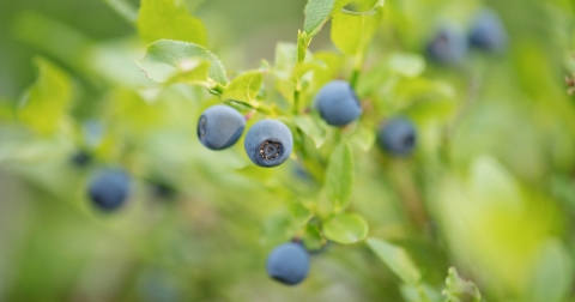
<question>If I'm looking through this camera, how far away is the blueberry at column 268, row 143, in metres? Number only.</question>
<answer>0.117</answer>
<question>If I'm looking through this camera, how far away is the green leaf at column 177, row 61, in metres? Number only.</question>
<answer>0.115</answer>
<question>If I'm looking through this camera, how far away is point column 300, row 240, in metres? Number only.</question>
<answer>0.140</answer>
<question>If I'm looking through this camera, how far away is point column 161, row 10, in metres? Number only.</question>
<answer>0.125</answer>
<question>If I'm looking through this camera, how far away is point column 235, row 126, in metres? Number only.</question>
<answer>0.121</answer>
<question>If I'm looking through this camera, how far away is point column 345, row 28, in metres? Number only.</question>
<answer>0.128</answer>
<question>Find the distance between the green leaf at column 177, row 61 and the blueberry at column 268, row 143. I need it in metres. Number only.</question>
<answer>0.021</answer>
